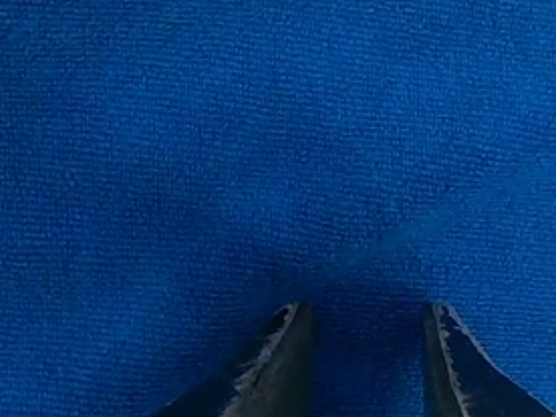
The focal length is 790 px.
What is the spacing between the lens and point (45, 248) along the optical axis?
0.14m

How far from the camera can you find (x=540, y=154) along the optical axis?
0.15 metres

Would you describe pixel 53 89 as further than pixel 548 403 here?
No

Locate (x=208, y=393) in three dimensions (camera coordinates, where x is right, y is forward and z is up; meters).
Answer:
(-0.008, 0.103, -0.023)

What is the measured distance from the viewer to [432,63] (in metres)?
0.14

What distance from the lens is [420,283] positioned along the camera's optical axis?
0.15 meters

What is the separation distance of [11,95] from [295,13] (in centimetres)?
4.9

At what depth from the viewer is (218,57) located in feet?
0.46

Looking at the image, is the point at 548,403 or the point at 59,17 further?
the point at 548,403

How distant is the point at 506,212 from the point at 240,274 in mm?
53

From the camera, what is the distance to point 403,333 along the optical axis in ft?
0.51

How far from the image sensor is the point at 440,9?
14.2 cm

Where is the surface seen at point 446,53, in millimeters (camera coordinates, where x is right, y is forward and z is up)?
(32, 144, 29)

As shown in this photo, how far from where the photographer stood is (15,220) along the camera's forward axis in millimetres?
141

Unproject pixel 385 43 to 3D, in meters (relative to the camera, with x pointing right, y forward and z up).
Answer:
(0.020, 0.143, 0.030)

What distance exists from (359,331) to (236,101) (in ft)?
0.16

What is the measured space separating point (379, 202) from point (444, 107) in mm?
22

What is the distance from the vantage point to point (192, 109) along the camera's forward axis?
141mm

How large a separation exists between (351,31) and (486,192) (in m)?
0.04
